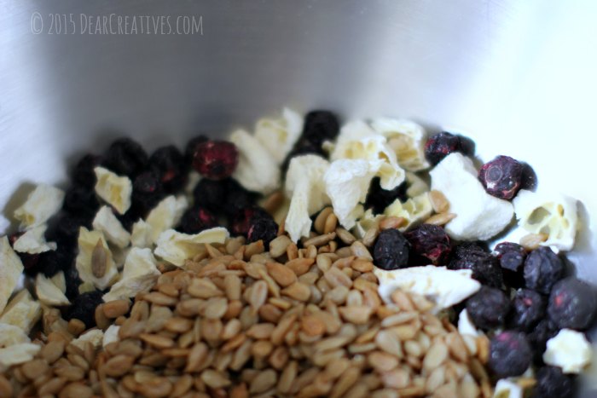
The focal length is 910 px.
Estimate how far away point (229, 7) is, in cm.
24.6
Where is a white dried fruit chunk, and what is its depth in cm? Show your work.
Position in the image: (429, 284)
Edges: (378, 279), (480, 287)
Span in pixels = √((480 − 378)² + (287 − 279)²) = 102 px
Physical span ≈ 2.4 cm
Distance from the camera = focal length × physical span ÷ span in pixels = 910 × 2.4 ÷ 102 = 21.4 cm
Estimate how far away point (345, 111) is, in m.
0.255
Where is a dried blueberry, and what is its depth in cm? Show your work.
Position in the image: (572, 304)
Edges: (569, 277), (576, 329)
Span in pixels = √((576 − 569)² + (329 − 277)²) = 52 px
Physical span ≈ 1.2 cm
Distance from the camera = focal length × physical span ÷ span in pixels = 910 × 1.2 ÷ 52 = 21.0 cm
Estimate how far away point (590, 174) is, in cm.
21.4
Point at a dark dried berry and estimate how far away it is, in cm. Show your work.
Position in the image: (477, 263)
Edges: (454, 249), (502, 280)
Span in pixels = √((502 − 454)² + (280 − 249)²) = 57 px
Physical span ≈ 1.4 cm
Distance from the camera = focal length × physical span ÷ span in pixels = 910 × 1.4 ÷ 57 = 22.4 cm
